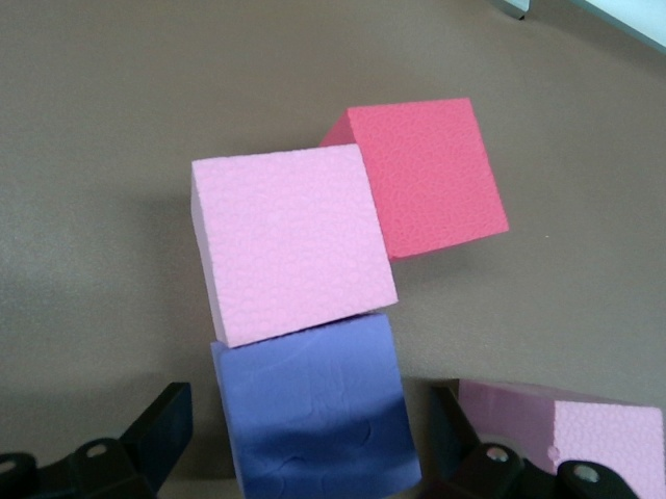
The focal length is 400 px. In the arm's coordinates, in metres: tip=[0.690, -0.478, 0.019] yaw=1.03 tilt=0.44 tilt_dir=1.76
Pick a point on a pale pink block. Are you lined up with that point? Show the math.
Pale pink block: pixel (558, 426)
Where the gripper would land: (310, 406)
Offset right in the picture ≈ 0.088 m
Offset up in the picture ≈ -0.008 m
Picture right, in the arm's axes = (cos(yaw), sin(yaw)) = (cos(1.03), sin(1.03)) = (0.515, 0.857)
Picture up, in the arm's axes = (-sin(yaw), cos(yaw)) = (-0.857, 0.515)
Move = offset right × picture right + offset up × picture up = 0.088 × (0.515, 0.857) + (-0.008) × (-0.857, 0.515) = (0.052, 0.071) m
Target = tip + move = (0.690, -0.478) + (0.052, 0.071) = (0.742, -0.407) m
Length of the move = √(0.052² + 0.071²) = 0.088 m
Lined up (within 0.02 m)? 0.088 ≥ 0.02, so no
